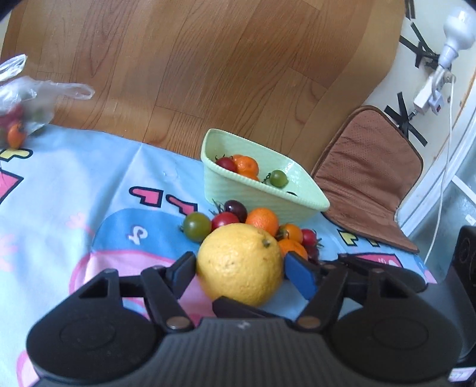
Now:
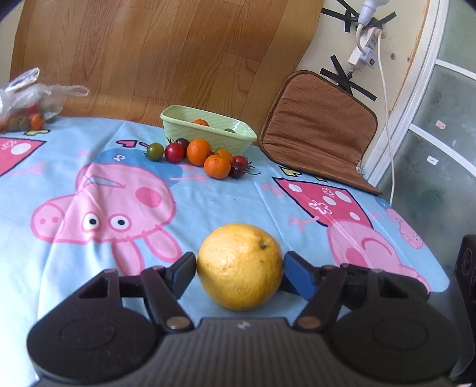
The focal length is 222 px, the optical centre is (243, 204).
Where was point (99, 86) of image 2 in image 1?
[109, 86]
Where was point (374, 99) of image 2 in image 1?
[425, 144]
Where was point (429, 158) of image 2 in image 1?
[468, 216]
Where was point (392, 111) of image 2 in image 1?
[437, 158]
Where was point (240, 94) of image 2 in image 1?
[295, 124]
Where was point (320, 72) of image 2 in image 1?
[384, 110]
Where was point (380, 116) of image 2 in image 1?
[426, 162]
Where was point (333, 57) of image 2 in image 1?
[400, 94]
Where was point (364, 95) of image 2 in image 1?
[418, 139]
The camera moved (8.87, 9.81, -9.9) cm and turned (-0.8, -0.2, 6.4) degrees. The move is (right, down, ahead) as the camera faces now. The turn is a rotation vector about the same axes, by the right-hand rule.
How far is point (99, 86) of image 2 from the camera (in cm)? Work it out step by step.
Same point in image 1: (109, 86)
Lens distortion: too large to triangulate
Estimated depth ≈ 37.7 cm
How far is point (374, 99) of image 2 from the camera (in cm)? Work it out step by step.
Same point in image 1: (425, 144)
Lens distortion: too large to triangulate
Estimated depth ≈ 55.8 cm
